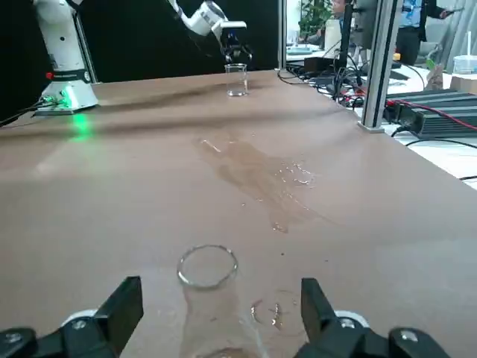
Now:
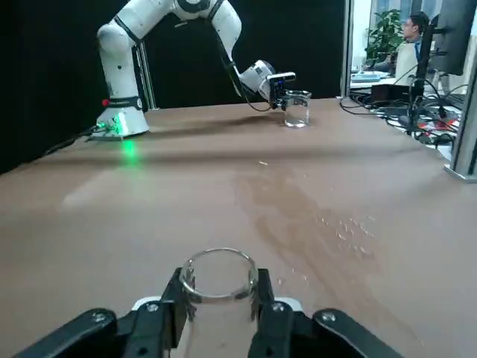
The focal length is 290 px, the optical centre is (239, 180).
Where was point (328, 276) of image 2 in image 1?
[276, 197]
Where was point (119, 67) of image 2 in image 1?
[62, 38]
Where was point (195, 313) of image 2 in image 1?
moved
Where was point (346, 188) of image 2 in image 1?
[286, 141]
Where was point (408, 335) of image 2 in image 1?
[327, 222]
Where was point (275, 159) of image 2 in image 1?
[226, 124]
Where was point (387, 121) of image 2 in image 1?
[318, 89]
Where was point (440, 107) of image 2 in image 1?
[357, 77]
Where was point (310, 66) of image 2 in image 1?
[249, 39]
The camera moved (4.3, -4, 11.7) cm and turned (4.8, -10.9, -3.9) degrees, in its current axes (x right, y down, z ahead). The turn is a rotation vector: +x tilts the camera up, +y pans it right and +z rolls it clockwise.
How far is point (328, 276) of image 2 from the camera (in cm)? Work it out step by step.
In image 1: (276, 197)
Lens distortion: small
With the camera's turn undone = (276, 197) rotated by (-4.8, 10.9, 3.9) degrees = (333, 227)
Shift in y = 227 − 276 = -49 px
Pixels from centre = 227 − 180 = 47 px
Depth = (focal length × move down − pixels from centre × move ahead) / shift = (290 × (-4) − 47 × 11.7) / (-49) = (-1160 − 549.9) / (-49) = -1709.9 / (-49) = 34.9 cm
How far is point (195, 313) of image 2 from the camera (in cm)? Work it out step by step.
In image 1: it moved, so can't triangulate
Estimated depth ≈ 13.6 cm
